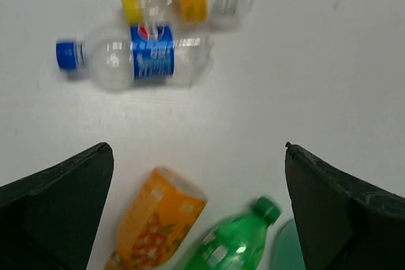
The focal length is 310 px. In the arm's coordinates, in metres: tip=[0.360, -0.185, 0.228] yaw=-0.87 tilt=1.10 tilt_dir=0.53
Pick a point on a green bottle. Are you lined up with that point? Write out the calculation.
Green bottle: pixel (219, 260)
Going straight down, the gripper lands at: (146, 163)
Offset right in the picture ≈ 0.070 m
Offset up in the picture ≈ -0.096 m
Picture right, in the arm's axes = (cos(yaw), sin(yaw)) = (cos(-0.87), sin(-0.87)) = (0.645, -0.764)
Picture up, in the arm's axes = (-sin(yaw), cos(yaw)) = (0.764, 0.645)
Move = offset right × picture right + offset up × picture up = 0.070 × (0.645, -0.764) + (-0.096) × (0.764, 0.645) = (-0.028, -0.115) m
Goal = tip + move = (0.360, -0.185) + (-0.028, -0.115) = (0.332, -0.300) m
Distance to move = √((-0.028)² + (-0.115)²) = 0.118 m
Lined up (within 0.02 m)? 0.118 ≥ 0.02, so no
